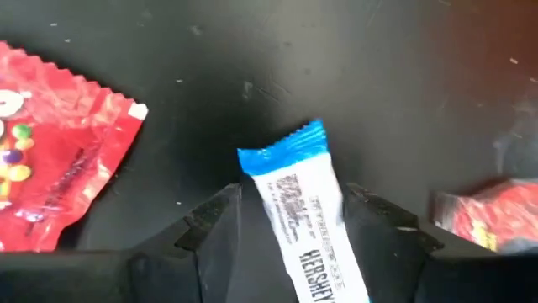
(1) If the red packet seen at <50, 160> shifted slightly left in the frame, would the horizontal distance between the red packet seen at <50, 160> and the slim white-and-blue bar seen at <304, 220> shrink?
Solution: no
(2) Rotate the picture so its left edge becomes the top. Is the slim white-and-blue bar seen at <304, 220> now below or above the red packet seen at <50, 160>?
Solution: below
